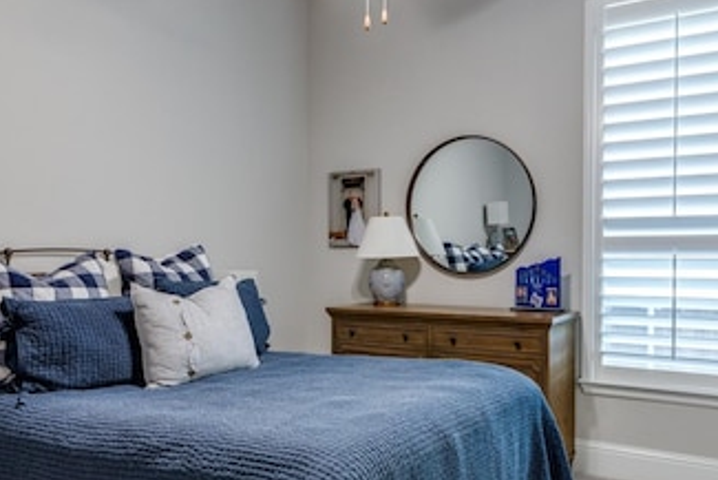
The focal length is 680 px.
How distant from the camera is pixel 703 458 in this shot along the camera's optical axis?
3.36 m

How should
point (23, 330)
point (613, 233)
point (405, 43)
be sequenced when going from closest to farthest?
point (23, 330) → point (613, 233) → point (405, 43)

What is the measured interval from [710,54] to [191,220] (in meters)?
2.83

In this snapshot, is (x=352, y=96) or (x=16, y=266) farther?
(x=352, y=96)

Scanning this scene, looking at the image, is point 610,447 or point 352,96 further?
point 352,96

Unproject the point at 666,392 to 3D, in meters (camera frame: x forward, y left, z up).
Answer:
(3.44, -1.57, -0.78)

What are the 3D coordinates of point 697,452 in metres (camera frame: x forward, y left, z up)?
(3.38, -1.69, -1.06)

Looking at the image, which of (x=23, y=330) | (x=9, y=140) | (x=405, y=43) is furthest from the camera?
(x=405, y=43)

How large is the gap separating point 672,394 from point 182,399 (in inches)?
98.7

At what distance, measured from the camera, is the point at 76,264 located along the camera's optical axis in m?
2.88

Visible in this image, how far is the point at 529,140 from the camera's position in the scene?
388 cm

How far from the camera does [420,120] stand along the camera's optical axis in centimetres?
426

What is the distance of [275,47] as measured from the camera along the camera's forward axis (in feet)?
14.7

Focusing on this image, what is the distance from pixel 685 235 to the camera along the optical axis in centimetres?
337

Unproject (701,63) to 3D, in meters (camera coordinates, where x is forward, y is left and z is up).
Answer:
(3.34, -1.68, 0.87)

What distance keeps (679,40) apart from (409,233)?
1.76 m

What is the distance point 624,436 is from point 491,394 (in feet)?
5.54

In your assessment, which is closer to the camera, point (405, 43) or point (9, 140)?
point (9, 140)

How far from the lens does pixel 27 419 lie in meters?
2.01

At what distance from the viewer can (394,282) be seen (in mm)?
4088

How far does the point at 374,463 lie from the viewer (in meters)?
1.61

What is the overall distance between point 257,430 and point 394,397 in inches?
21.1

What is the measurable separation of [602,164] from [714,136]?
552 millimetres
